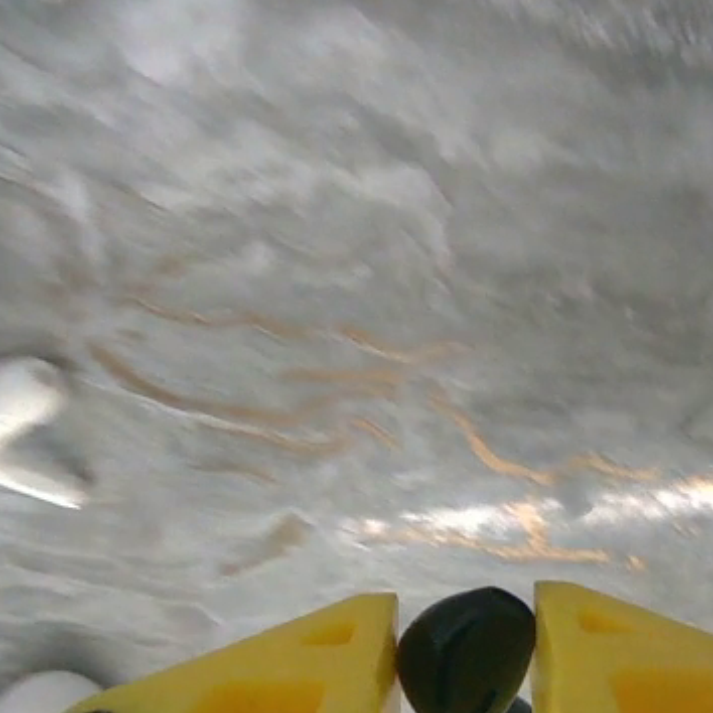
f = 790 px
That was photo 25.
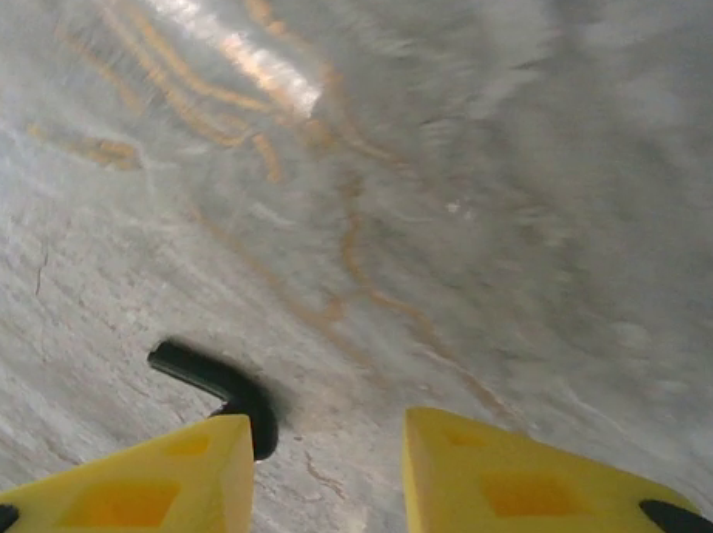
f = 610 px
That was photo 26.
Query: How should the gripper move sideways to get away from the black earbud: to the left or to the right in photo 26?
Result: Right.
